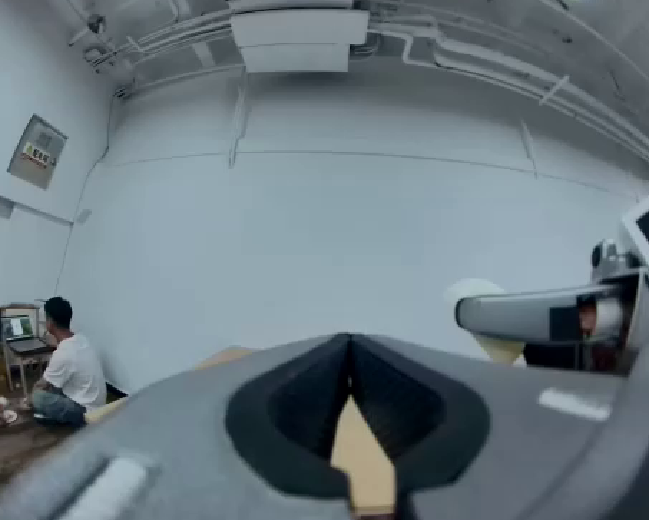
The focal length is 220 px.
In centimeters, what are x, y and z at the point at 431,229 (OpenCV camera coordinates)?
(69.8, -18.4, 129.6)

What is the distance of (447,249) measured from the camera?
1.28 metres

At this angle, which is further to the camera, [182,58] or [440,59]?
[182,58]

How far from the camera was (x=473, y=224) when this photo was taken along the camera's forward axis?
1287mm

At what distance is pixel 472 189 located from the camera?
1.31 m

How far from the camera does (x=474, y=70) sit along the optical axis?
3.126ft

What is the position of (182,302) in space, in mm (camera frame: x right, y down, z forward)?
(-937, 304, 1315)

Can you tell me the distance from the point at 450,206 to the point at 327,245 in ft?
2.90

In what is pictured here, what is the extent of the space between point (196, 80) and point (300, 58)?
1119mm

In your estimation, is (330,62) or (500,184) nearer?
(330,62)

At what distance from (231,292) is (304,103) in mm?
1492

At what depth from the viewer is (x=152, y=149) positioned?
1.44m

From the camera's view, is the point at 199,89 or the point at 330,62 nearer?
the point at 330,62

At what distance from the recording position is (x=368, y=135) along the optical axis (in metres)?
1.38

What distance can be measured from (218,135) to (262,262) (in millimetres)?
1070

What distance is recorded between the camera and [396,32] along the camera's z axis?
84.9cm

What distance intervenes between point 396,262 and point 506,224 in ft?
3.06

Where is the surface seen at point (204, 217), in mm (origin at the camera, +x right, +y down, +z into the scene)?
(-827, -276, 1364)

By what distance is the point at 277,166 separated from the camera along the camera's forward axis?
1375mm

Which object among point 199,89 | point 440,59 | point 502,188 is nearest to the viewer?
point 440,59

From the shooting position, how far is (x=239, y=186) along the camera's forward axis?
137.3cm

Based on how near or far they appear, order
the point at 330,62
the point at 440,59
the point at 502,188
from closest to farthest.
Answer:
the point at 440,59 → the point at 330,62 → the point at 502,188

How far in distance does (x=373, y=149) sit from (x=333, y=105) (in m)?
0.52
